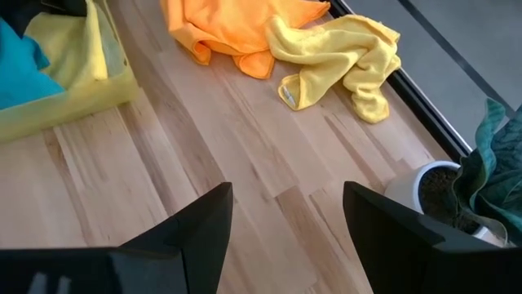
To tow the white pot at (401, 192) further from the centre of the photo, which side of it should the rope be tied to, right or left?
Options: right | left
right
Would a small pan to the left move the white pot at (401, 192) closer to the edge of the picture?
Options: yes | no
yes
